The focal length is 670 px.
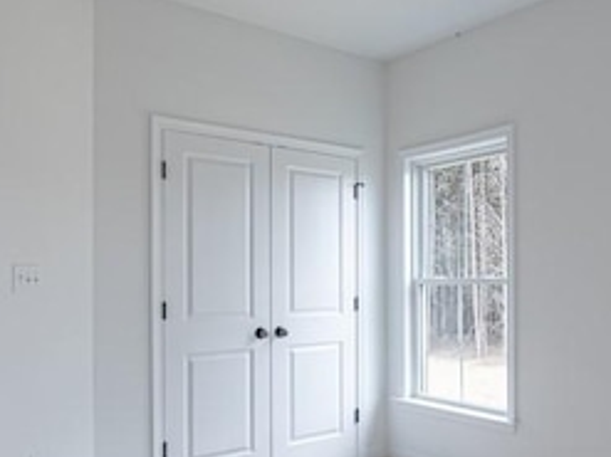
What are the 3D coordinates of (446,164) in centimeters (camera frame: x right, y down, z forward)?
(95, -42, 440)

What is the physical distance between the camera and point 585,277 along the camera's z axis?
128 inches

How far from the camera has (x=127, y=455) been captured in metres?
3.77

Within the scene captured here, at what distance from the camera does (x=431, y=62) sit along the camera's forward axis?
4.40 meters

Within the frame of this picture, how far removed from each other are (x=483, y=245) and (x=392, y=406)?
4.49ft

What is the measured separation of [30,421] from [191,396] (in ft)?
3.03

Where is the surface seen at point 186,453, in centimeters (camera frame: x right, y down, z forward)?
(-61, 126, 393)

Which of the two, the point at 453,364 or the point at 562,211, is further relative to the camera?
the point at 453,364

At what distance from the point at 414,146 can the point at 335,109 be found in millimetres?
571

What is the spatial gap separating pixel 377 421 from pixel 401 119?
6.87 feet

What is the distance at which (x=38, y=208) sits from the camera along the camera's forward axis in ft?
11.1

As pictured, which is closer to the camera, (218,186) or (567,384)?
(567,384)

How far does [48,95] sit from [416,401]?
8.89 feet

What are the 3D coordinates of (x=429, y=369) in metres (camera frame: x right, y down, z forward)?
(0.86, 0.97, 4.49)

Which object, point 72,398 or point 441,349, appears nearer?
point 72,398

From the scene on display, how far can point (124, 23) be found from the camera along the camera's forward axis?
12.9ft

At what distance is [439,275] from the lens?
443cm

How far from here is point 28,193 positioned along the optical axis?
332cm

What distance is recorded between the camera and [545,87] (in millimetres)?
3549

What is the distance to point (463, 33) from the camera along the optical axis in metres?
4.13

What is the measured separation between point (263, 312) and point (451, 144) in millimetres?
1549
